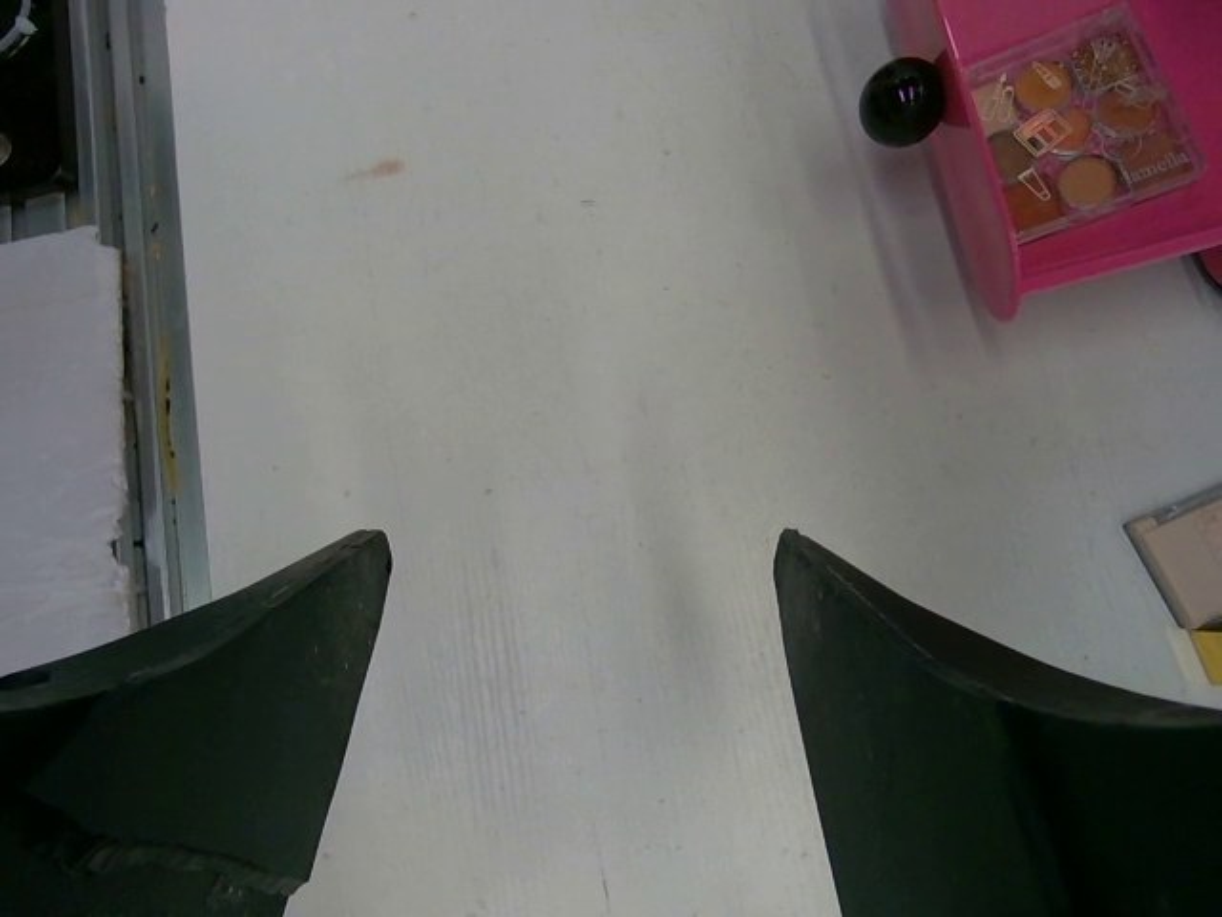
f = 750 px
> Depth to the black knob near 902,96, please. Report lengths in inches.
Roughly 10.4 inches from the viewpoint.
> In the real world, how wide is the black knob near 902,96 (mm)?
About 30 millimeters across.
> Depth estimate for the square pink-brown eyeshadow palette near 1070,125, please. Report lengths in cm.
That's 27.3 centimeters.
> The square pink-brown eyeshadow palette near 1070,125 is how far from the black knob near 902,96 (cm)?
I'd say 6.7 centimeters.
